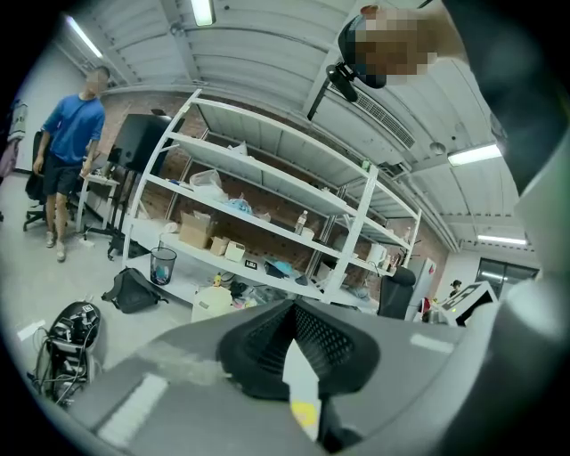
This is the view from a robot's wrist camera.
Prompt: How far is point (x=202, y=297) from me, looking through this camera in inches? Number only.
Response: 29.3

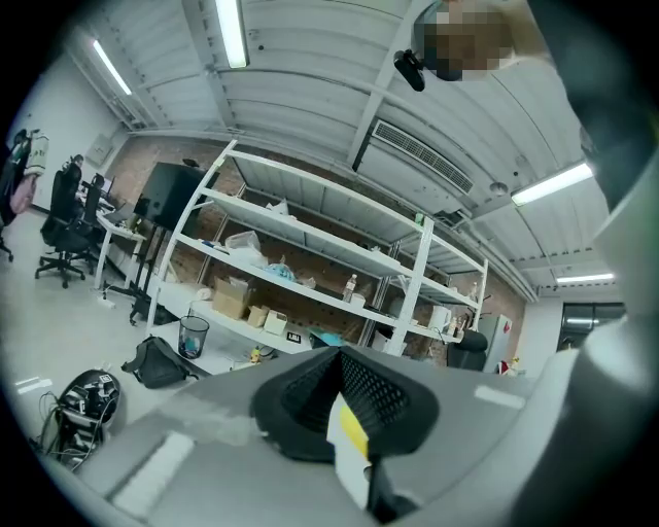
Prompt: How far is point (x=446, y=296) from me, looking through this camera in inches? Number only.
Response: 58.1

